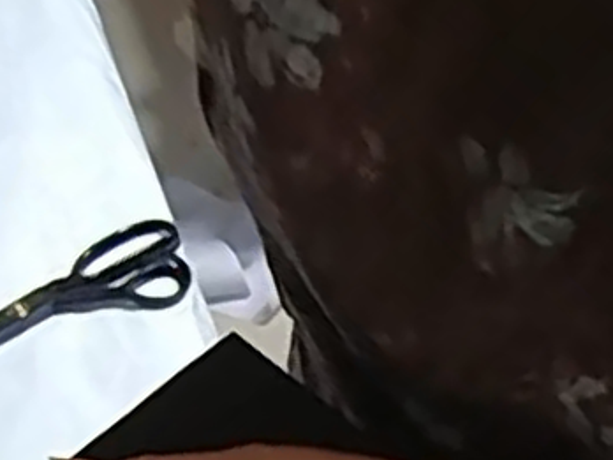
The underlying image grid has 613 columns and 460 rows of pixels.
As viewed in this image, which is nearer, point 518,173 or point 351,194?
point 518,173

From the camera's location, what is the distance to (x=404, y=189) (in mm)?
254

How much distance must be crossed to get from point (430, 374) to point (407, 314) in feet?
0.060

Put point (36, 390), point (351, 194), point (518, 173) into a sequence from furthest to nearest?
point (36, 390)
point (351, 194)
point (518, 173)

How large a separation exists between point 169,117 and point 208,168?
13.8 cm

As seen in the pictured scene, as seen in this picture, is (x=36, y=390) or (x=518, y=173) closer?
(x=518, y=173)

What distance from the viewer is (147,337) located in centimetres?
80.7

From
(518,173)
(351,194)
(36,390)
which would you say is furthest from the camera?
(36,390)

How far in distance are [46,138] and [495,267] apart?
2.491 feet

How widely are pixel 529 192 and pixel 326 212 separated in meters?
0.052

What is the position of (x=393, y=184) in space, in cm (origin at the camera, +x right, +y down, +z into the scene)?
(1.9, -1.0, 25.4)

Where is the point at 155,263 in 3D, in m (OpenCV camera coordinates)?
(-0.113, 0.025, 0.840)

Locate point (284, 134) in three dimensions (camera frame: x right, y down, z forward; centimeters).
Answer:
(-0.5, -2.1, 25.4)

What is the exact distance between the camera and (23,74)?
101.3 centimetres

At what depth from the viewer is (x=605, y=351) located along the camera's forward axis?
266 millimetres

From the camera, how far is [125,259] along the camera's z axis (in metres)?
0.840

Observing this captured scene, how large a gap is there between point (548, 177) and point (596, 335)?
0.054m

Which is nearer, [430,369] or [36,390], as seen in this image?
[430,369]

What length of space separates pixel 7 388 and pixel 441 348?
0.561m

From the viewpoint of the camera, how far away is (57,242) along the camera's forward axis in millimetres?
877

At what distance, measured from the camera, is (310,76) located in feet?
0.799

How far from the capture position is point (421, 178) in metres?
0.251

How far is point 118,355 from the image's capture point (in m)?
0.795
